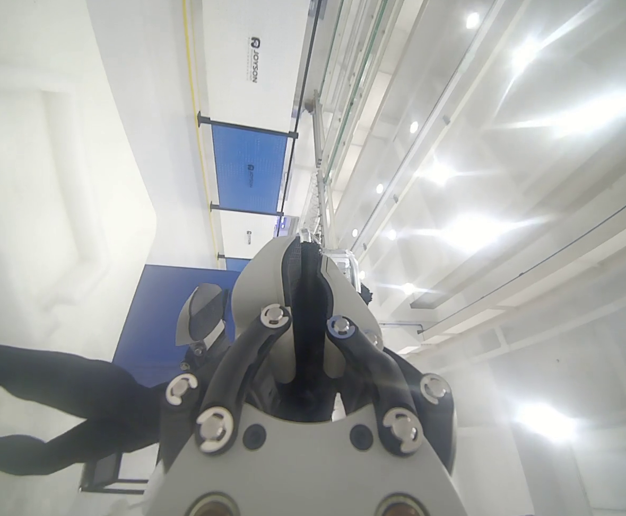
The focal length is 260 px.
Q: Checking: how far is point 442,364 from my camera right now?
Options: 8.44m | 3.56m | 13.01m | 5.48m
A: 5.48m
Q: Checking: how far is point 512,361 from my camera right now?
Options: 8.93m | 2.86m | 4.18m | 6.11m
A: 4.18m
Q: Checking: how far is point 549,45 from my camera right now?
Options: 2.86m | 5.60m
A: 2.86m
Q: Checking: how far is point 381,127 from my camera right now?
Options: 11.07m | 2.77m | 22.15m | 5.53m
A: 5.53m
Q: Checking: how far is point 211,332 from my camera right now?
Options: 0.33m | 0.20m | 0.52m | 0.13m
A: 0.20m
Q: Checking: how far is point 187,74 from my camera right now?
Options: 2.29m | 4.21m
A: 2.29m
